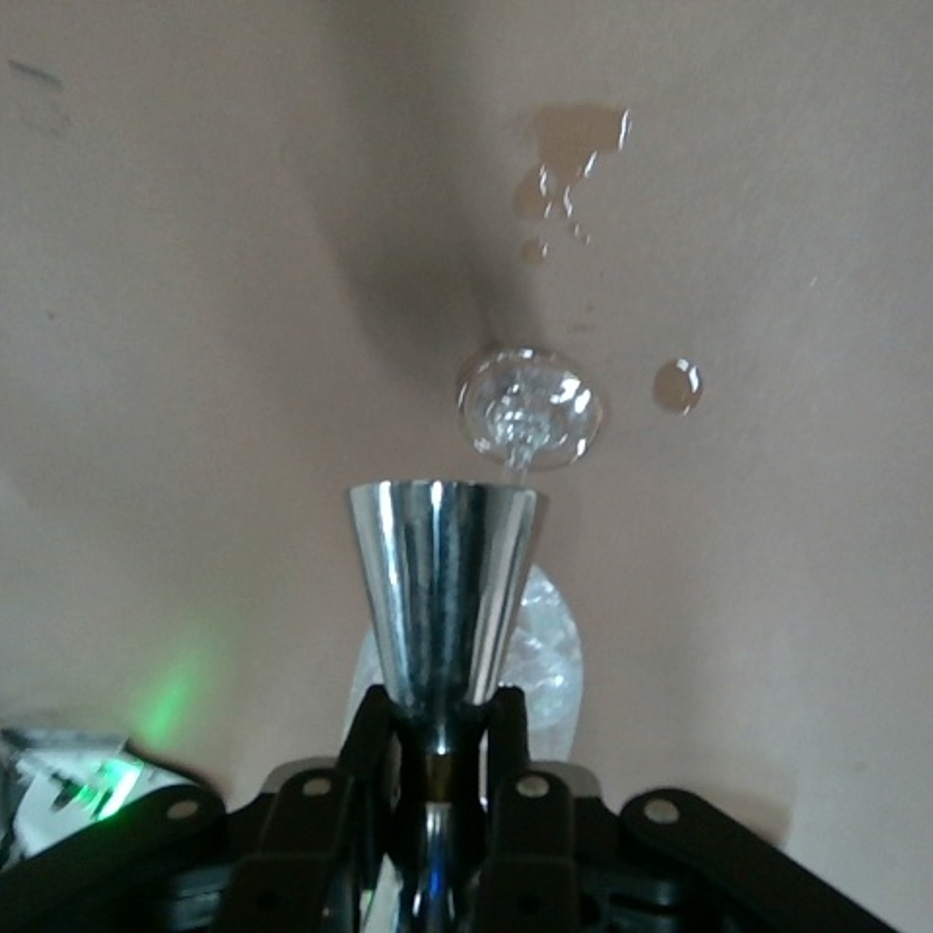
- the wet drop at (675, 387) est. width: 2 cm
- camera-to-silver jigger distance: 13 cm
